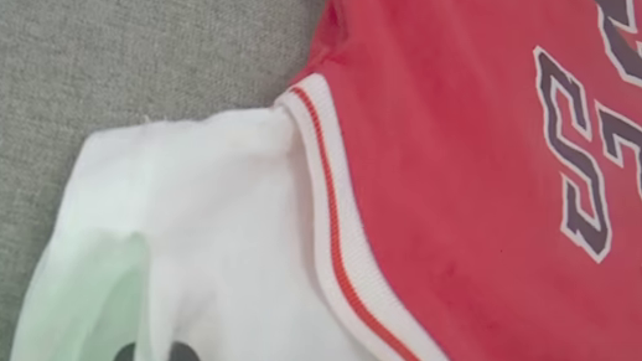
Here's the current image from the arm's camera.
- Please tell me the depth of the white sleeve at (244, 238) as seen from the camera.
[A] 68 millimetres
[B] 126 millimetres
- [B] 126 millimetres
- Is the gap between the camera and the point at (139, 42) smaller than 60 millimetres?
[A] Yes
[B] No
- [B] No
- What's the depth to the point at (286, 187)?
[A] 28 millimetres
[B] 138 millimetres
[C] 48 millimetres
[D] 81 millimetres
- [B] 138 millimetres
- At what distance from the camera does the point at (170, 174) appear?
[A] 77 millimetres
[B] 119 millimetres
- [B] 119 millimetres
- What's the camera's distance to the point at (170, 30)?
[A] 78 millimetres
[B] 151 millimetres
- [B] 151 millimetres
- Quick one: depth of the point at (358, 29)?
[A] 95 millimetres
[B] 53 millimetres
[C] 309 millimetres
[D] 171 millimetres
- [D] 171 millimetres
- From the camera, how far is the point at (136, 61)?
[A] 143 millimetres
[B] 77 millimetres
- [A] 143 millimetres
- How much distance separates the camera from the point at (557, 313)?
[A] 170 millimetres
[B] 85 millimetres
- [A] 170 millimetres
